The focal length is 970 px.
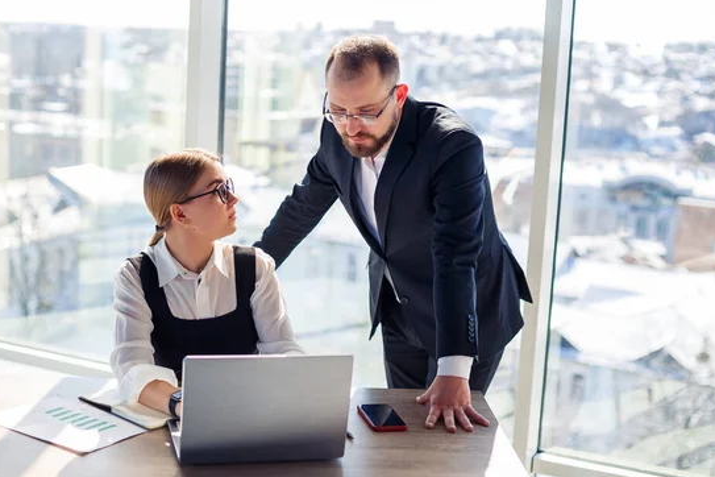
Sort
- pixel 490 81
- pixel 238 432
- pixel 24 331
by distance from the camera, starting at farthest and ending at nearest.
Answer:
pixel 24 331
pixel 490 81
pixel 238 432

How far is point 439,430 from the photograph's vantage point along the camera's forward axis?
2033mm

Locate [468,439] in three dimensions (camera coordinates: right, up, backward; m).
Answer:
(0.23, -0.41, -1.99)

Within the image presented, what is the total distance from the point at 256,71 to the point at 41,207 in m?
1.08

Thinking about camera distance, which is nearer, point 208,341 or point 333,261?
point 208,341

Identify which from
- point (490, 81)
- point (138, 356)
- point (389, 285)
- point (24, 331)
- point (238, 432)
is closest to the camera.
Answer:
point (238, 432)

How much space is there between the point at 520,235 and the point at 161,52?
1.47 metres

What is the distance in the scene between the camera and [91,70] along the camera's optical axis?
3645 mm

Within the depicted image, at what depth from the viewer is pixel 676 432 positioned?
304cm

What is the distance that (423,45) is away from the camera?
318 centimetres

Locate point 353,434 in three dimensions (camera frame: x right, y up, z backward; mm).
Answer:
(-8, -401, -1979)

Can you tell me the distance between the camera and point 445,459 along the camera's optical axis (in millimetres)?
1885

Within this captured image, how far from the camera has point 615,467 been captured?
3143 millimetres

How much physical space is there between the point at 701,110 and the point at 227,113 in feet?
5.31

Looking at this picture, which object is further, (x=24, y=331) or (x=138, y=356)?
(x=24, y=331)

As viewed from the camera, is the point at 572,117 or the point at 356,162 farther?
the point at 572,117

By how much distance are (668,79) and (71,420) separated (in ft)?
6.46

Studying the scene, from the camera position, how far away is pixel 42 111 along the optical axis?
3.75 meters

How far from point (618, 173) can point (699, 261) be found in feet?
1.18

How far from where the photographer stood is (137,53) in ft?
11.7

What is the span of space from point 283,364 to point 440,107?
3.25 feet

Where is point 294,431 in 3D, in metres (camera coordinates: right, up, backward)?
(-0.12, -0.36, -1.81)

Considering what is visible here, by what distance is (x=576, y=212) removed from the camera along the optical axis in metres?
3.08
